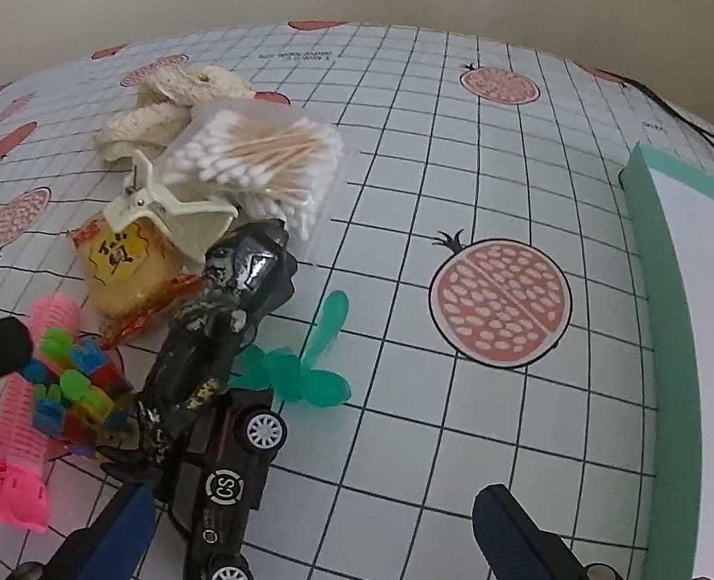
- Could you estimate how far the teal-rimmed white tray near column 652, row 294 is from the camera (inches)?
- Its depth is about 6.6 in.
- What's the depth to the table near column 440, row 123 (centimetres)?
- Roughly 25.5 cm.
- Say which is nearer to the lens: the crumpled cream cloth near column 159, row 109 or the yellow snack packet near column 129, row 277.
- The yellow snack packet, I think.
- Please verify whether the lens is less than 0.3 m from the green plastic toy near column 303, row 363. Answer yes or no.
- Yes.
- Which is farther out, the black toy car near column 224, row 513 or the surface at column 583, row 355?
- Probably the surface at column 583, row 355.
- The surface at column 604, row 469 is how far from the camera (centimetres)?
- I'd estimate 12.9 cm.
